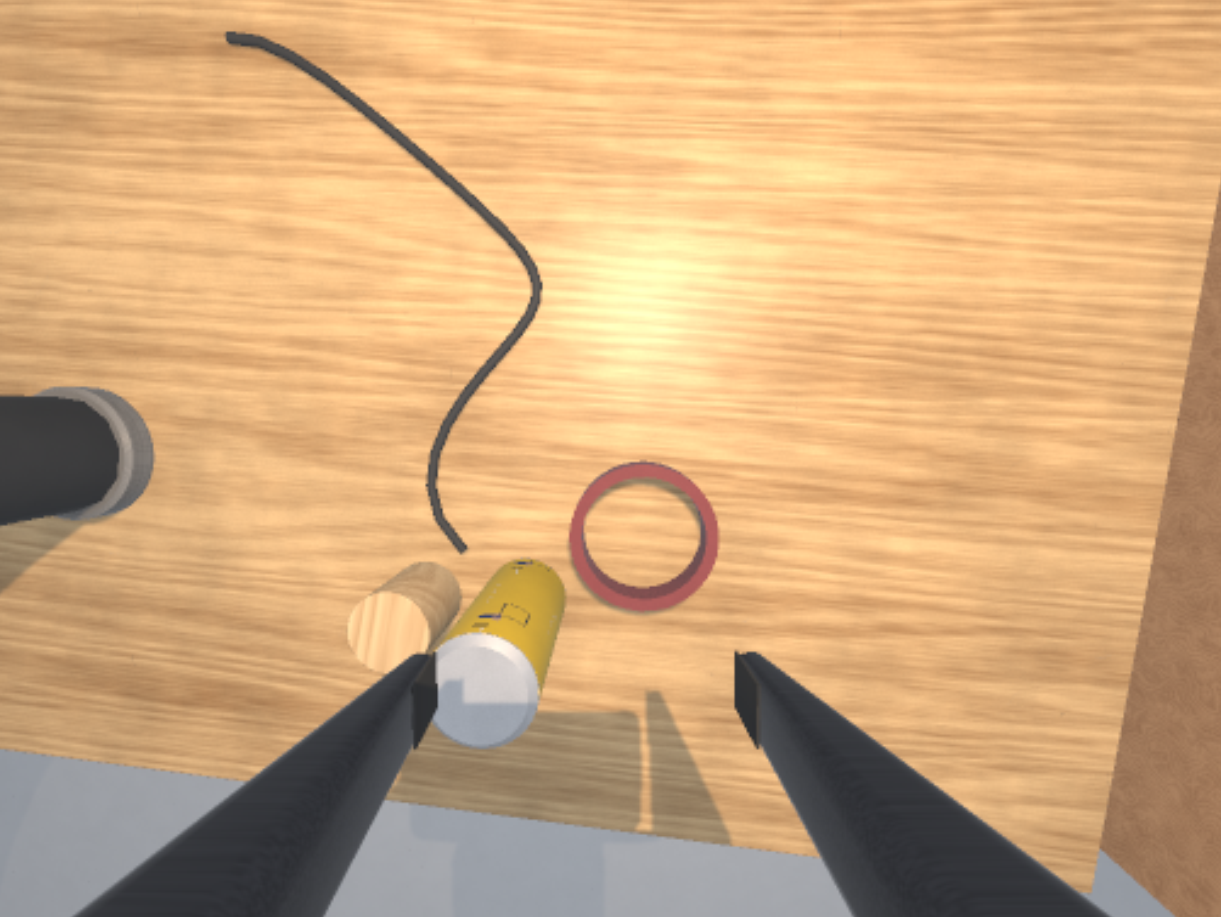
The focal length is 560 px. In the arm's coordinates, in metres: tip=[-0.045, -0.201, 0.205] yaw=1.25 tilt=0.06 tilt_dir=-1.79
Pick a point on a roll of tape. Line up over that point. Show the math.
Roll of tape: pixel (660, 592)
Where the gripper would land: (606, 513)
Error right in the picture ≈ 0.034 m
Error up in the picture ≈ -0.048 m
Picture right, in the arm's axes = (cos(yaw), sin(yaw)) = (cos(1.25), sin(1.25)) = (0.315, 0.949)
Picture up, in the arm's axes = (-sin(yaw), cos(yaw)) = (-0.949, 0.315)
Move = error right × picture right + error up × picture up = 0.034 × (0.315, 0.949) + (-0.048) × (-0.949, 0.315) = (0.056, 0.017) m
Target = tip + move = (-0.045, -0.201) + (0.056, 0.017) = (0.011, -0.184) m
Length of the move = √(0.056² + 0.017²) = 0.059 m
Already lined up (within 0.02 m)? 0.059 ≥ 0.02, so no
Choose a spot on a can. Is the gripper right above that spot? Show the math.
Can: pixel (499, 655)
Where the gripper would land: (606, 513)
Error right in the picture ≈ -0.043 m
Error up in the picture ≈ -0.038 m
Picture right, in the arm's axes = (cos(yaw), sin(yaw)) = (cos(1.25), sin(1.25)) = (0.315, 0.949)
Picture up, in the arm's axes = (-sin(yaw), cos(yaw)) = (-0.949, 0.315)
Move = error right × picture right + error up × picture up = -0.043 × (0.315, 0.949) + (-0.038) × (-0.949, 0.315) = (0.023, -0.053) m
Target = tip + move = (-0.045, -0.201) + (0.023, -0.053) = (-0.022, -0.254) m
Length of the move = √(0.023² + (-0.053)²) = 0.058 m
Lined up (within 0.02 m)? 0.058 ≥ 0.02, so no
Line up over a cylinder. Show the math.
Cylinder: pixel (404, 616)
Where the gripper would land: (606, 513)
Error right in the picture ≈ -0.112 m
Error up in the picture ≈ -0.047 m
Picture right, in the arm's axes = (cos(yaw), sin(yaw)) = (cos(1.25), sin(1.25)) = (0.315, 0.949)
Picture up, in the arm's axes = (-sin(yaw), cos(yaw)) = (-0.949, 0.315)
Move = error right × picture right + error up × picture up = -0.112 × (0.315, 0.949) + (-0.047) × (-0.949, 0.315) = (0.009, -0.121) m
Target = tip + move = (-0.045, -0.201) + (0.009, -0.121) = (-0.036, -0.322) m
Length of the move = √(0.009² + (-0.121)²) = 0.121 m
Already lined up (within 0.02 m)? 0.121 ≥ 0.02, so no
